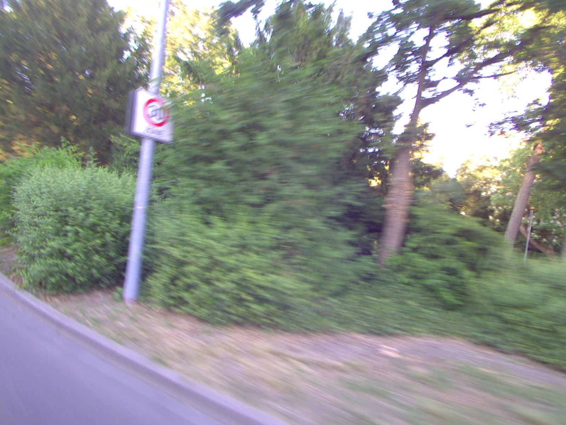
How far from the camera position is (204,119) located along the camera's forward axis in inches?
193

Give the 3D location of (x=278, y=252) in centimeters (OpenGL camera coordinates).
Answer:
(-6, -55, -501)

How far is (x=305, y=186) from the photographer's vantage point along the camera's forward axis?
551 centimetres

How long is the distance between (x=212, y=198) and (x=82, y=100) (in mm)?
11933

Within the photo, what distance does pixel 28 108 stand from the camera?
13.7 m

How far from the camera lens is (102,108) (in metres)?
15.8

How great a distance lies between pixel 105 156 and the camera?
15.6 meters

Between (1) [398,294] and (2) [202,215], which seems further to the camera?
(1) [398,294]

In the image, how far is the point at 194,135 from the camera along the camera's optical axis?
5.00 meters

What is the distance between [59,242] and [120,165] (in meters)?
7.42

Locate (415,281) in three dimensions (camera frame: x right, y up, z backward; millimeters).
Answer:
(2328, -1165, -6017)

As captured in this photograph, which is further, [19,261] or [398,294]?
[19,261]

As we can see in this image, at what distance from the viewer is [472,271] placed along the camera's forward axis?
6.24m

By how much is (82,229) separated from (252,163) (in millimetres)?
2639

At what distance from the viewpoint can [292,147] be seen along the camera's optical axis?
527 centimetres

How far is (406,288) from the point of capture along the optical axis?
232 inches

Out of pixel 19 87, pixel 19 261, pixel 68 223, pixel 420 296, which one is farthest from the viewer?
pixel 19 87

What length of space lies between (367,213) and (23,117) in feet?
45.2

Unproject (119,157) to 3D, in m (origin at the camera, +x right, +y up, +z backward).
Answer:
(-5.85, 1.87, -12.81)

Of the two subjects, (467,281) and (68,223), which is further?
(467,281)

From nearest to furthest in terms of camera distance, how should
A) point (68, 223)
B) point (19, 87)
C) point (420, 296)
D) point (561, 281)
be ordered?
1. point (561, 281)
2. point (68, 223)
3. point (420, 296)
4. point (19, 87)

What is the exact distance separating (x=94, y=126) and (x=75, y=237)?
41.7 feet

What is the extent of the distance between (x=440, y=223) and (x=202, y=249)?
13.9 feet
